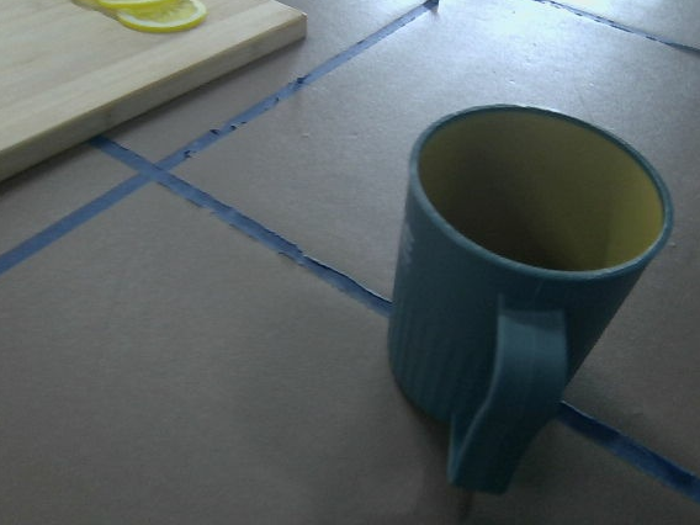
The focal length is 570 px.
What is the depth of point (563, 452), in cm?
21.6
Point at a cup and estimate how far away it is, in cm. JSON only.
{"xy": [536, 217], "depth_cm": 23.2}
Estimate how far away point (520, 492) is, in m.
0.203
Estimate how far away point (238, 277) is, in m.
0.261
